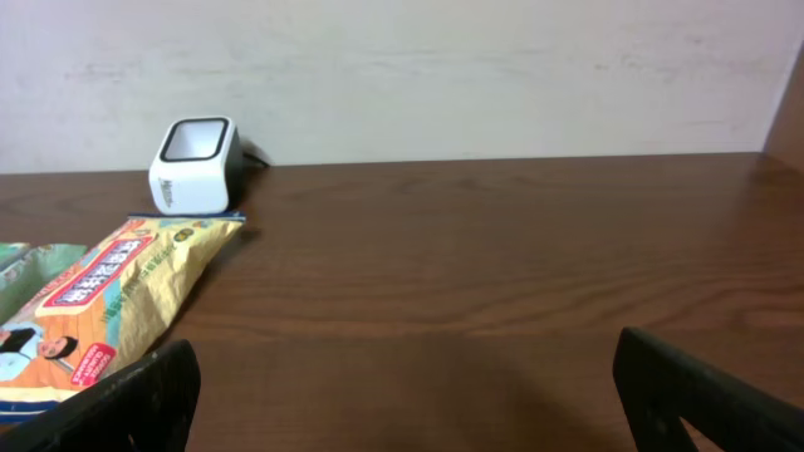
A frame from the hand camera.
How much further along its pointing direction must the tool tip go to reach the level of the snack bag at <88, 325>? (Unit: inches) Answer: Roughly 6.0 in.
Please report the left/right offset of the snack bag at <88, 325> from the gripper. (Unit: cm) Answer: 21.5 cm left.
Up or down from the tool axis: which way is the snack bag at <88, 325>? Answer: Down.
